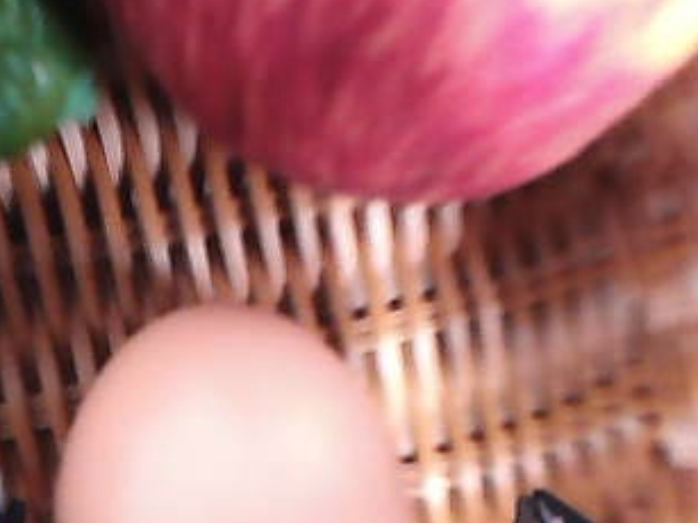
Work out how far the surface at (564, 492) is from the surface at (51, 71). In millimetres, please.
Answer:
97 mm
I'm wondering how far the surface at (692, 226) is from the surface at (87, 460). In millimetres, please.
Answer:
87 mm
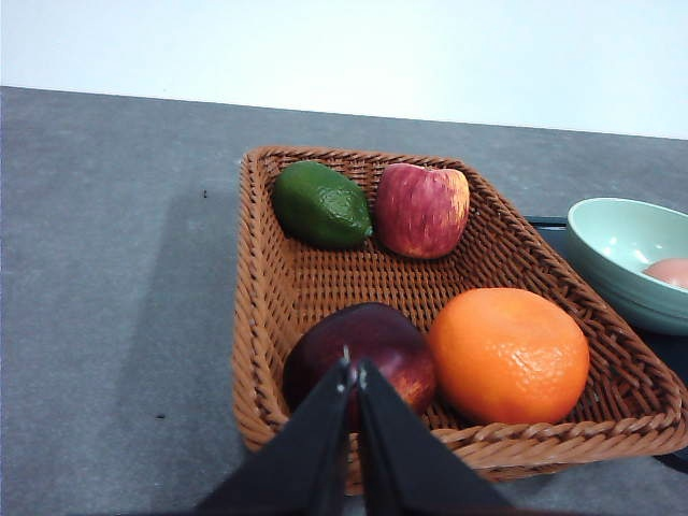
Work out how far the egg located at (670, 271) is from the basket located at (269, 312). In millimetres, please.
Answer:
303 mm
I'm wondering how far the surface at (387, 103) is from the apple located at (423, 210). In millimetres, please.
Answer:
427 mm
